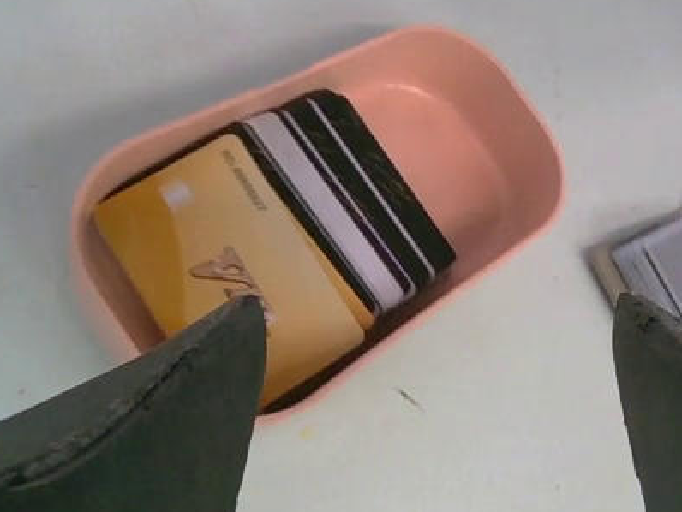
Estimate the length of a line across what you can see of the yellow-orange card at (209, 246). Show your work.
Physical size ≈ 8.5 cm
Edges: (154, 173), (307, 377)
Apparent size = √((307 - 154)² + (377 - 173)²) = 255 px
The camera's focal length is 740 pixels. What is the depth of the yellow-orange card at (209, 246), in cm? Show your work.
Depth = focal length × physical size / apparent size = 740 × 8.5 / 255 = 24.7 cm
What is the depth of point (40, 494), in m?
0.067
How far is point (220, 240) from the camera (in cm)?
24.5
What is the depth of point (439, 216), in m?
0.316
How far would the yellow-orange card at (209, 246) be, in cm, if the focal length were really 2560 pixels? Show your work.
Depth = focal length × physical size / apparent size = 2560 × 8.5 / 255 = 85.3 cm
